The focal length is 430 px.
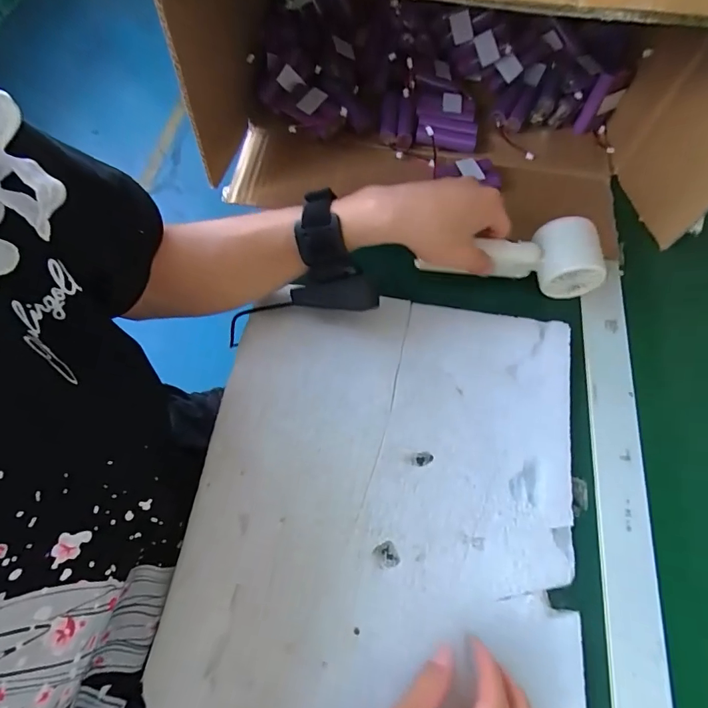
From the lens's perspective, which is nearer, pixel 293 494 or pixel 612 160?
pixel 293 494

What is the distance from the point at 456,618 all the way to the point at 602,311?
301 millimetres

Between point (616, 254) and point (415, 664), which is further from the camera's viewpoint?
point (616, 254)

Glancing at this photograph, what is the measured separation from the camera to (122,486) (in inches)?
11.21

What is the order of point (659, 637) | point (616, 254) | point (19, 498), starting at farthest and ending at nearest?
1. point (616, 254)
2. point (659, 637)
3. point (19, 498)

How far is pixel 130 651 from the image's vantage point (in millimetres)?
329

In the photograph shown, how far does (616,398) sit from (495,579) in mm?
190

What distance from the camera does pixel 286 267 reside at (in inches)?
13.72

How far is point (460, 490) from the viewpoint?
1.097 ft

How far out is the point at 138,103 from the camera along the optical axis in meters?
1.86

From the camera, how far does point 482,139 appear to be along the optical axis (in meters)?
0.51

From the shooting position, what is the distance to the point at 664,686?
11.70 inches

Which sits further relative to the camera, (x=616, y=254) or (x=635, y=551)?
(x=616, y=254)

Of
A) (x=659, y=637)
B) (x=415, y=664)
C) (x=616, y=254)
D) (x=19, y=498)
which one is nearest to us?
(x=19, y=498)

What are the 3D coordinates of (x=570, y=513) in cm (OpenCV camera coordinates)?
(16.5, 12.1, 33.1)

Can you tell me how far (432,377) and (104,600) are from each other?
0.28 metres

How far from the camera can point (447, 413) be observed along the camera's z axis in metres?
0.36

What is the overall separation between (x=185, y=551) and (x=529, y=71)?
604mm

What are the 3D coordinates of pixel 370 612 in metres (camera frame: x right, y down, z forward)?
(0.011, 0.178, 0.299)

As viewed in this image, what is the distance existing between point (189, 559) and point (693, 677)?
0.84 m

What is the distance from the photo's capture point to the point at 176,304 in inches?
14.11

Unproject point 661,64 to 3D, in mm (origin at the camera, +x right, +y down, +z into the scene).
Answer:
(296, -278, 418)

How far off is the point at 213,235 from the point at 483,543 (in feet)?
1.01
